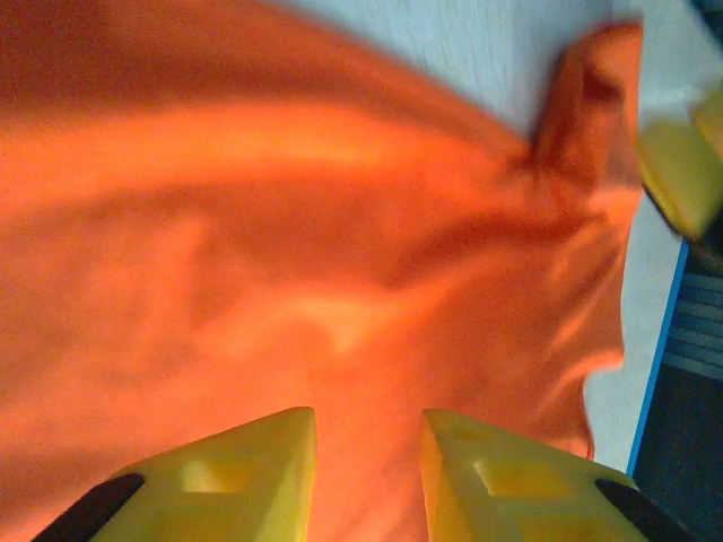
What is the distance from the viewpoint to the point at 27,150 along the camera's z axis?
11.1 centimetres

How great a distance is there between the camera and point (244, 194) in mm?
150

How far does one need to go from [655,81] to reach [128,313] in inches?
17.10

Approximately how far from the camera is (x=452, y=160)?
21.4 centimetres

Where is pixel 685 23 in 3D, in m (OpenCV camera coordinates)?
(0.286, -0.219, 0.385)

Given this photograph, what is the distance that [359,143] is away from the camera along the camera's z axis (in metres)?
0.177

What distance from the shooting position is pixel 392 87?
18.3 centimetres

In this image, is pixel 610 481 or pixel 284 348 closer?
pixel 610 481

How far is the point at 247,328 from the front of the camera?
0.533ft

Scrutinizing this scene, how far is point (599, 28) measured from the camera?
0.946 ft

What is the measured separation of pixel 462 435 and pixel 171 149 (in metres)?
0.114

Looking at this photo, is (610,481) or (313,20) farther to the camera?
(313,20)

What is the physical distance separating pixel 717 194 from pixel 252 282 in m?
0.237

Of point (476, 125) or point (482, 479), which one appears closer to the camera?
point (482, 479)

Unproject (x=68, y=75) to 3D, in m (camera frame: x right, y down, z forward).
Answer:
(-0.076, -0.051, 0.113)

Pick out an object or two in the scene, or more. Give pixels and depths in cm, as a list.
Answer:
- inside-out t-shirt (282, 226): 16.2 cm

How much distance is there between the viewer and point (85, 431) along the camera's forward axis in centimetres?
13.3

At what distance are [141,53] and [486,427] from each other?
0.130 metres
